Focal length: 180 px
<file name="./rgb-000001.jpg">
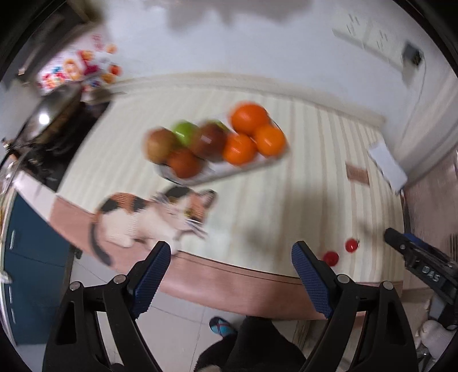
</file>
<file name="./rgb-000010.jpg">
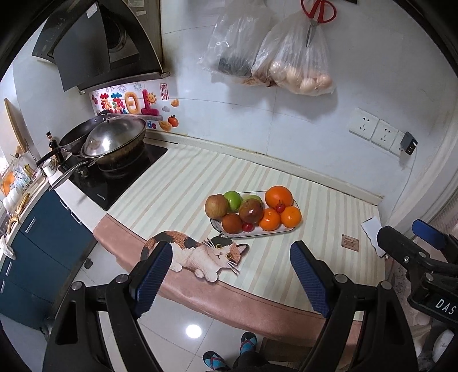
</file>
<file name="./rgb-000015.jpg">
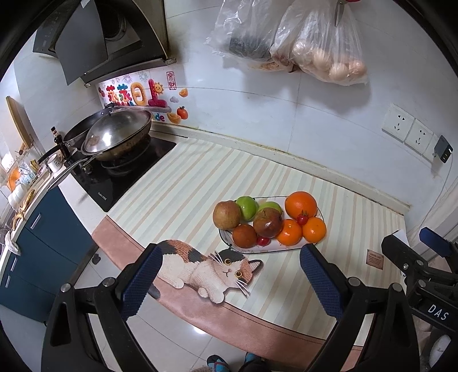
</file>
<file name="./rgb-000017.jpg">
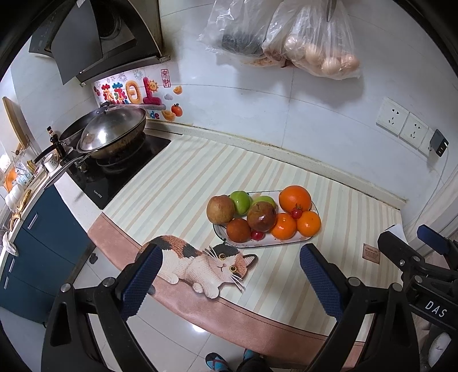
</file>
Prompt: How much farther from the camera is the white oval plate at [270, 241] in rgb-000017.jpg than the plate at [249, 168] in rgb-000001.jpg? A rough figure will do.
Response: 0.06m

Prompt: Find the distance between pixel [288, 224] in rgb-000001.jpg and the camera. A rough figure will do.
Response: About 0.31m

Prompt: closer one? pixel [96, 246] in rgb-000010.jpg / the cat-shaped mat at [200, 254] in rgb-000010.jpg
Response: The cat-shaped mat at [200, 254] in rgb-000010.jpg

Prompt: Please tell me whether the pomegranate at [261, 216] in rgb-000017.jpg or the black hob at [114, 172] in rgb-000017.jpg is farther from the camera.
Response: The black hob

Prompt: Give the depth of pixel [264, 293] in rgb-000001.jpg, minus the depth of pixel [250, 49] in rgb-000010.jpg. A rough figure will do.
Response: -0.07m

